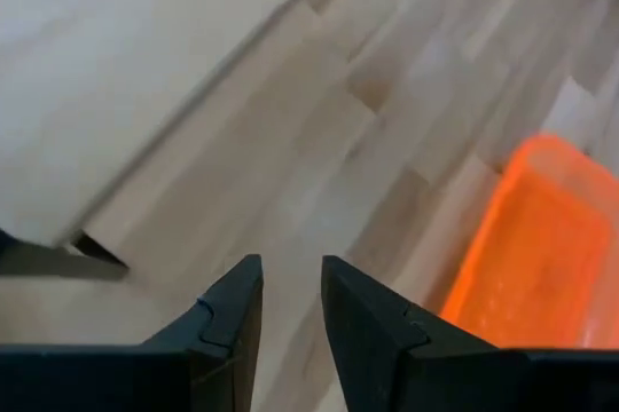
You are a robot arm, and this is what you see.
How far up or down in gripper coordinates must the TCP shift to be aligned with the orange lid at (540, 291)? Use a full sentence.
For the arm to point straight at the orange lid at (540, 291), its up/down shift in the end effector's frame is 112 millimetres down.
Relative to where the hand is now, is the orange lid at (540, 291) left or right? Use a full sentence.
The side of the gripper that the orange lid at (540, 291) is on is the right.
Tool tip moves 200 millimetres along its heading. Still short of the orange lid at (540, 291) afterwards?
no
